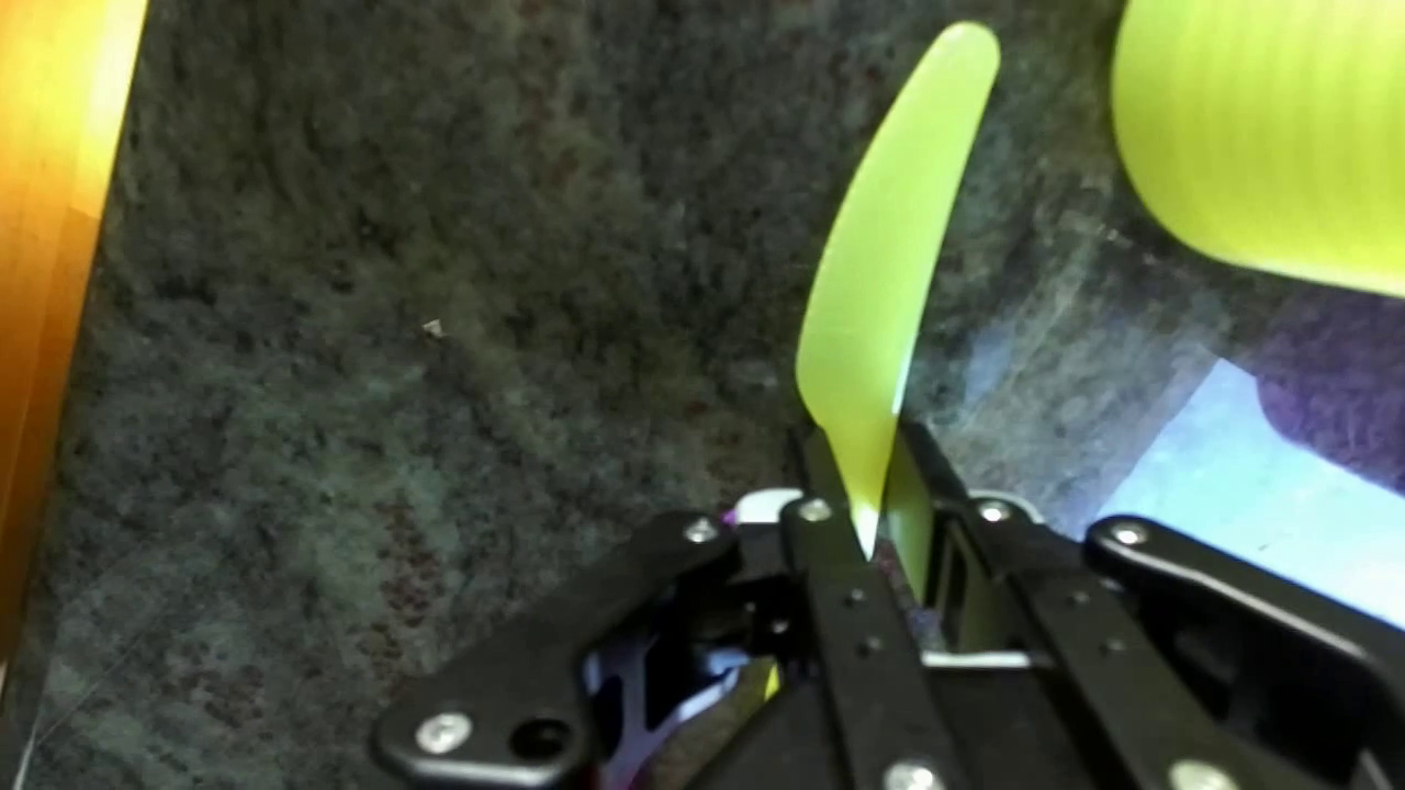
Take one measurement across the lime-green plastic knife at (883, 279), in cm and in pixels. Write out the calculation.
True size ≈ 2.2 cm
Edges: (819, 262), (928, 291)
Size in the image = √((928 - 819)² + (291 - 262)²) = 113 px
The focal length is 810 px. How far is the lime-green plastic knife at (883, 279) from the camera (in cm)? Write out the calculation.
Distance = focal length · true size / size in the image = 810 · 2.2 / 113 = 15.8 cm
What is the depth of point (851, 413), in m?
0.164
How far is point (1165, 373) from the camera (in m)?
0.165
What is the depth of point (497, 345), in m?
0.162
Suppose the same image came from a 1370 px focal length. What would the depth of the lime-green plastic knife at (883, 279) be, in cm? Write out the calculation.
Distance = focal length · true size / size in the image = 1370 · 2.2 / 113 = 26.7 cm
